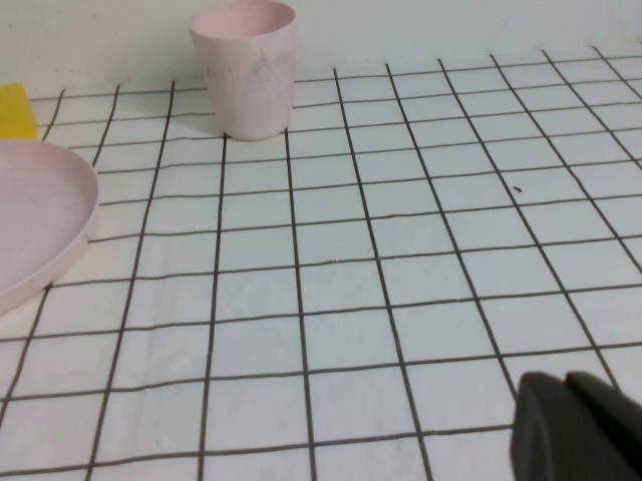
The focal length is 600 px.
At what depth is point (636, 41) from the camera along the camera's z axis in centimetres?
67.0

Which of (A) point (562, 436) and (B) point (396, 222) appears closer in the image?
(A) point (562, 436)

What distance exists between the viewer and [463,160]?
1.684ft

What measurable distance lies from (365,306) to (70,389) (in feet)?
0.594

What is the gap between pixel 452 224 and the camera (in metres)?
0.451

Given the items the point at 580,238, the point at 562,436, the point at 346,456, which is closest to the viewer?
the point at 562,436

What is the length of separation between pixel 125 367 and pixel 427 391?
0.571 ft

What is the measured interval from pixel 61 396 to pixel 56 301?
0.078 m

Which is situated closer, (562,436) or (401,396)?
(562,436)

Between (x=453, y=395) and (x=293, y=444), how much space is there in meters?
0.093

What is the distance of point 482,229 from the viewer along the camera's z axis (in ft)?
1.460

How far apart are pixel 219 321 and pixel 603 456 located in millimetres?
314

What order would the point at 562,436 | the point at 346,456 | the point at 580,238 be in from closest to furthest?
1. the point at 562,436
2. the point at 346,456
3. the point at 580,238

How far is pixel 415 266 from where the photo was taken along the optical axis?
1.363 feet

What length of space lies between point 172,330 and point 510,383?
0.662ft

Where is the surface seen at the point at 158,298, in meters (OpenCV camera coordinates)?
(-0.100, 0.033, 0.397)

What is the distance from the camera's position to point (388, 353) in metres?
0.359

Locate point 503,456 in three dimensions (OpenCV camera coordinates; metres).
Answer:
(0.097, 0.107, 0.311)

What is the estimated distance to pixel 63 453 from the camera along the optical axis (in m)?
0.316

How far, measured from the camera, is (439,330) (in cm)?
37.2

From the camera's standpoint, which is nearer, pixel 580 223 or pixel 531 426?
pixel 531 426

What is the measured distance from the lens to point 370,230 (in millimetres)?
447

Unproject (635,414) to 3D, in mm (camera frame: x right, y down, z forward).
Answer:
(49, 26, 93)
